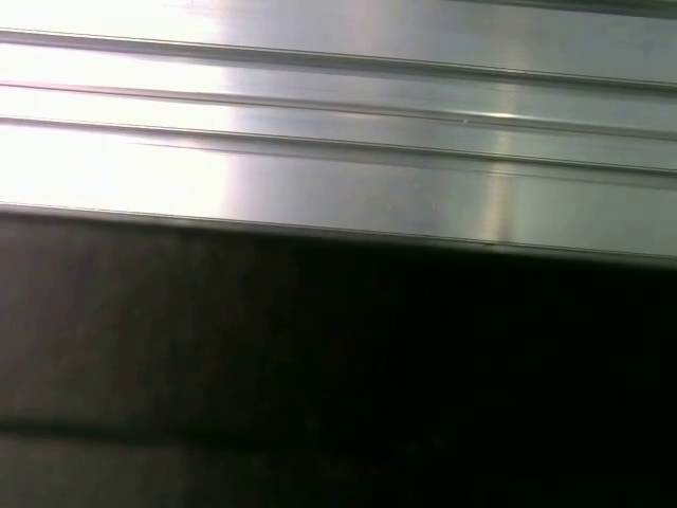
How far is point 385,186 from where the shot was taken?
0.632 feet

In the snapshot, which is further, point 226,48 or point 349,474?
point 226,48

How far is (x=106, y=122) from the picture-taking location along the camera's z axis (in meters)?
0.19

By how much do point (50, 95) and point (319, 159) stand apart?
12.9 centimetres

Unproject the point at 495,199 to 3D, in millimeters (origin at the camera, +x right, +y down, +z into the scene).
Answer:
(72, -28, 191)

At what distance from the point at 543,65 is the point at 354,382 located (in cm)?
16.0

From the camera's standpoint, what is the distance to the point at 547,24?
0.18 m

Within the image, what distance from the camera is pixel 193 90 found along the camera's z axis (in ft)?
0.63

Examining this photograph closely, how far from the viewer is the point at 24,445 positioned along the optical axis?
0.544 feet

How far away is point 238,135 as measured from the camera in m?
0.19

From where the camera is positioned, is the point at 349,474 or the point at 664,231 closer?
the point at 349,474

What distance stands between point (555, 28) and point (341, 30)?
9.5 cm

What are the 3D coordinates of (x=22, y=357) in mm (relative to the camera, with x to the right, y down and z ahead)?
(-127, 39, 168)

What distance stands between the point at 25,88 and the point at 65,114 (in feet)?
0.07

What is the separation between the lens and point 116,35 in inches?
7.33

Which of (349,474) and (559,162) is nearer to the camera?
(349,474)

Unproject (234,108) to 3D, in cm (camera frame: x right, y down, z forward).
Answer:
(-4.7, -7.0, 19.2)

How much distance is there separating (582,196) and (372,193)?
0.313ft

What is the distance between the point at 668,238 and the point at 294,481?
19.2cm

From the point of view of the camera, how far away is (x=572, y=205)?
0.620ft

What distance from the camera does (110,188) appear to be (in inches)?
7.59
